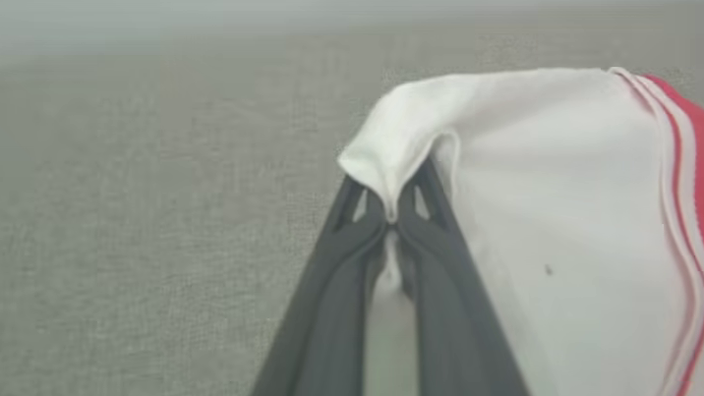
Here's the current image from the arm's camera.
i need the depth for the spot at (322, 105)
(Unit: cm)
Roughly 32.8 centimeters
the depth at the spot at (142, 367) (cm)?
Roughly 23.8 centimeters
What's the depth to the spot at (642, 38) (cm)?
Roughly 35.8 centimeters
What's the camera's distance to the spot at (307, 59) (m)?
Roughly 0.361 meters
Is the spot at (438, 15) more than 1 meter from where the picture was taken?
Nope
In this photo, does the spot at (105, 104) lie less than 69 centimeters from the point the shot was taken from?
Yep
